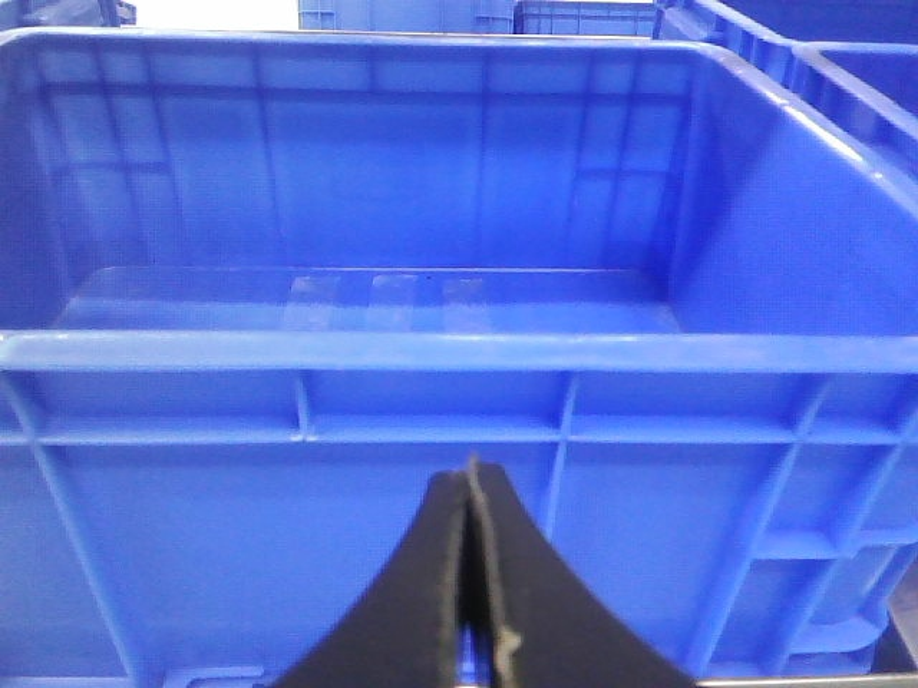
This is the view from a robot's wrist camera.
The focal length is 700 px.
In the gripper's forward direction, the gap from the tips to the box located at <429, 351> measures 56 millimetres.
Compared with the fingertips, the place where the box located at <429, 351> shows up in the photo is higher.
